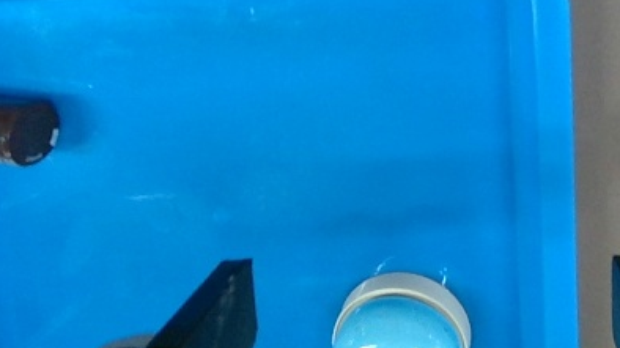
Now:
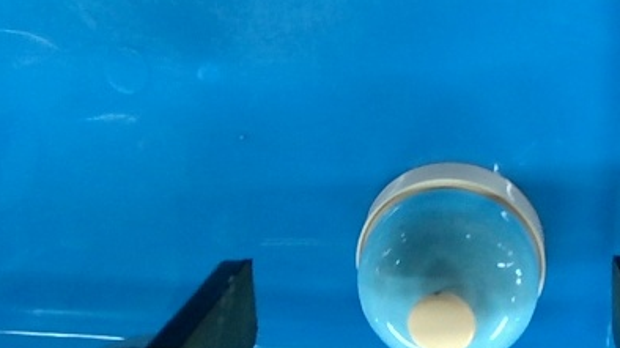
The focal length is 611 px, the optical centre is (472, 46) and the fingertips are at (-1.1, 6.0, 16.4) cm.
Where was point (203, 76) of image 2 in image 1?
[219, 206]
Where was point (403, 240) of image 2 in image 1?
[362, 333]
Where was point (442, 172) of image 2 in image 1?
[393, 282]
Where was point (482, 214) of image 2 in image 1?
[418, 315]
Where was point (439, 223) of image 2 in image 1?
[387, 321]
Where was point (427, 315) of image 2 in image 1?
out of view
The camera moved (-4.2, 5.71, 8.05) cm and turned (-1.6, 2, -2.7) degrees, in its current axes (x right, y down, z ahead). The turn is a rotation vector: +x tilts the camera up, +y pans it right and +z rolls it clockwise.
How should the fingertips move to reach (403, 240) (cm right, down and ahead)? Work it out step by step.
In image 1: (362, 333)
Lens distortion: small
Without the rotation = (362, 333) rotated by (1.6, -2, 2.7) degrees = (328, 308)
Disparity in x = 328 - 403 = -75 px
Pixels from centre = 328 - 472 = -144 px
Depth = (focal length * move right - pixels from centre * move ahead) / disparity = (611 * (-4.2) - (-144) * 8.05) / (-75) = (-2566.2 - (-1159.2)) / (-75) = -1407 / (-75) = 18.8 cm
Right of the camera = (x - centre x) * depth / focal length = (403 - 472) * 18.8 / 611 = -2.1 cm
Down from the camera = (y - centre y) * depth / focal length = (240 - 46) * 18.8 / 611 = 6.0 cm
From the fingertips = (right, down, depth) - fingertips = (-2.1, 6.0, 18.8) - (-1.1, 6.0, 16.4) = (-1.0, 0.0, 2.4) cm
If I closed now, would that point be between the fingertips? no
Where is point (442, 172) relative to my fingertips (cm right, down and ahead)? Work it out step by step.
In image 1: (393, 282)
Lens distortion: small
Without the rotation = (393, 282) rotated by (1.6, -2, 2.7) degrees = (362, 259)
Disparity in y = 259 - 172 = 87 px
Pixels from centre = 259 - 46 = 213 px
Depth = (focal length * move down - pixels from centre * move ahead) / disparity = (611 * 5.71 - 213 * 8.05) / 87 = (3488.81 - 1714.65) / 87 = 1774.16 / 87 = 20.4 cm
Right of the camera = (x - centre x) * depth / focal length = (442 - 472) * 20.4 / 611 = -1.0 cm
Down from the camera = (y - centre y) * depth / focal length = (172 - 46) * 20.4 / 611 = 4.2 cm
From the fingertips = (right, down, depth) - fingertips = (-1.0, 4.2, 20.4) - (-1.1, 6.0, 16.4) = (0.1, -1.8, 4.0) cm
If I closed now, would that point be between the fingertips? no
